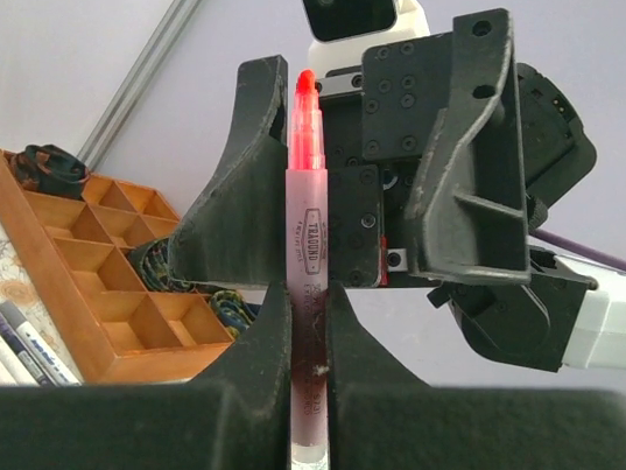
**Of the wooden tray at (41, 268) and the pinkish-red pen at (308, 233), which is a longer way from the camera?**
The wooden tray.

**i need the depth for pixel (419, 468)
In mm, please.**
~31 mm.

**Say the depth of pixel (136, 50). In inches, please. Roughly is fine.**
~31 in.

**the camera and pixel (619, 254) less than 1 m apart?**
Yes.

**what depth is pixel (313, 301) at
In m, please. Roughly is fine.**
~0.13 m.

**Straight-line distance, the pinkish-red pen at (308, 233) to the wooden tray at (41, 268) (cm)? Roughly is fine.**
~50 cm.

